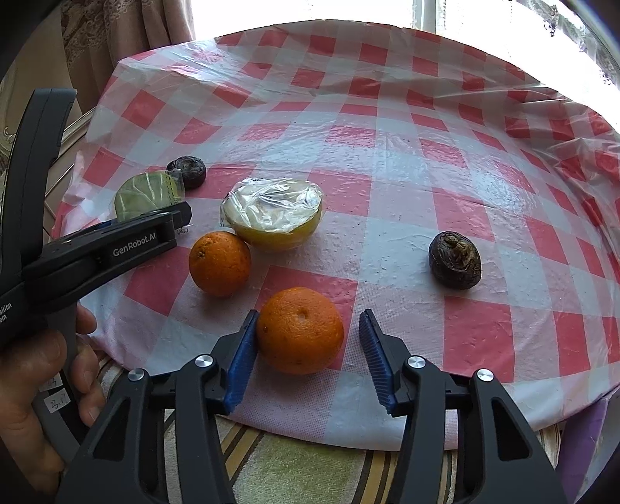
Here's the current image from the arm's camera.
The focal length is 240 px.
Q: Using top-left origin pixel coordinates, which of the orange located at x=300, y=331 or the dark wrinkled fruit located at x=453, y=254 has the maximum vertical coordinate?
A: The orange
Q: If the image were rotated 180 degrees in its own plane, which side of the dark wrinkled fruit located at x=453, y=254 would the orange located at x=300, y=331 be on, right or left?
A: Right
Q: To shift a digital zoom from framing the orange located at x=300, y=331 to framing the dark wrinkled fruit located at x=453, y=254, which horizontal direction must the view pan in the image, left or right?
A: Right
